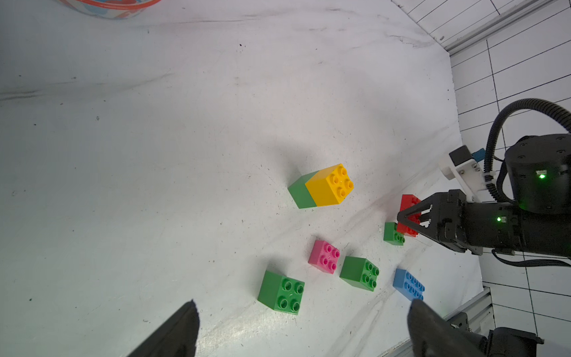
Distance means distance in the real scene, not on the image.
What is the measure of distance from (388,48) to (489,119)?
0.426m

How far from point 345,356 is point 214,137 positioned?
325 mm

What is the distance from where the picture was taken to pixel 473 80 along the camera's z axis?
2.302ft

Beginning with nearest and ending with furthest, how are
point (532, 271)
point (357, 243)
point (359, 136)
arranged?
point (357, 243) < point (359, 136) < point (532, 271)

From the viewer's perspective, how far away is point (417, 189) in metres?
0.487

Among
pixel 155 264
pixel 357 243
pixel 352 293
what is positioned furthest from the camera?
pixel 357 243

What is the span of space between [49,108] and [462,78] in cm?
97.8

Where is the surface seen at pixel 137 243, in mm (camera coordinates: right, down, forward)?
(-130, 54, 204)

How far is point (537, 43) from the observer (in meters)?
0.583

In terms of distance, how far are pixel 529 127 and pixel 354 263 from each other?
0.665 metres

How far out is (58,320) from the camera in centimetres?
17.2

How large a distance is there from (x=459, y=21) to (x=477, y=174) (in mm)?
592

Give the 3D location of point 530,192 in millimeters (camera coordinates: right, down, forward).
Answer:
(254, 14, 223)

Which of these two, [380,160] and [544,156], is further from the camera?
[380,160]

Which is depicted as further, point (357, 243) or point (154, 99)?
point (357, 243)

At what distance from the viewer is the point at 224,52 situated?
0.920 ft

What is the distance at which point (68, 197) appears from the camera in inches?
7.27

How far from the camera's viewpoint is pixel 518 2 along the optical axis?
1.970ft

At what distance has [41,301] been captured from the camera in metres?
0.169

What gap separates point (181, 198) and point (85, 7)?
172 mm

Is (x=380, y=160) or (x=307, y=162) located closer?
(x=307, y=162)

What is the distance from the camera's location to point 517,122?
1.988ft

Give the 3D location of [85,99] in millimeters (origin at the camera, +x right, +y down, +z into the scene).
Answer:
(-170, -63, 201)
